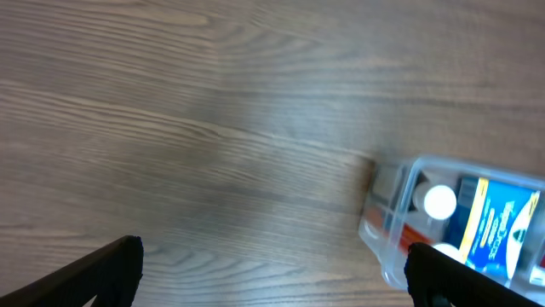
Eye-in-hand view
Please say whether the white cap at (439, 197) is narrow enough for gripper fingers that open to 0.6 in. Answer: nope
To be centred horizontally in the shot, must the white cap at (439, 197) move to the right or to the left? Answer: left
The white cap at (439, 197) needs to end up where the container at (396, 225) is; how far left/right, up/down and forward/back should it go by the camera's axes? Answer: left: 1.2 in / down: 1.1 in / forward: 0.6 in
